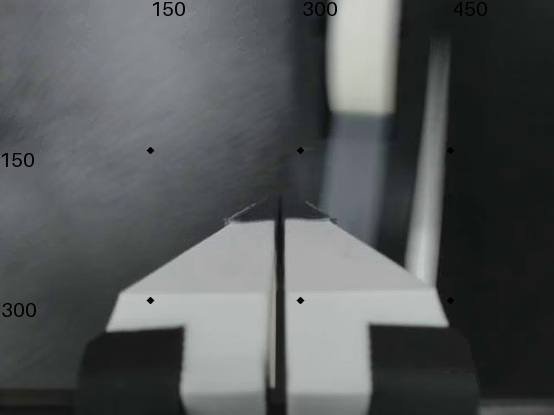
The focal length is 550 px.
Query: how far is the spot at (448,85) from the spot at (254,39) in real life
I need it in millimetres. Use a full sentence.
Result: Between the spot at (254,39) and the spot at (448,85), the distance is 91 mm.
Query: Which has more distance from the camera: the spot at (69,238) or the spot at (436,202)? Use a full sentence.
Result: Looking at the spot at (436,202) and the spot at (69,238), the one further back is the spot at (69,238).
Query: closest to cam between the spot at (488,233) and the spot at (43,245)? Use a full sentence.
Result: Weighing the spot at (488,233) against the spot at (43,245) for camera distance, the nearer is the spot at (488,233).
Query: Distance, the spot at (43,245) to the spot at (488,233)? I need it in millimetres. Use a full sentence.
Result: The spot at (43,245) and the spot at (488,233) sit about 230 mm from each other.
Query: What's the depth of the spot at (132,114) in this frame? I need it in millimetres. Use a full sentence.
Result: Seen from the camera, the spot at (132,114) lies at a depth of 278 mm.
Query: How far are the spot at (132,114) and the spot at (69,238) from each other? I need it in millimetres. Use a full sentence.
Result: The estimated distance from the spot at (69,238) to the spot at (132,114) is 77 mm.
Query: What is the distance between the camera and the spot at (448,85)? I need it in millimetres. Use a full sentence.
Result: In camera coordinates, the spot at (448,85) has a depth of 241 mm.
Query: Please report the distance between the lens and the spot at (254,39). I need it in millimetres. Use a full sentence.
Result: Seen from the camera, the spot at (254,39) lies at a depth of 258 mm.
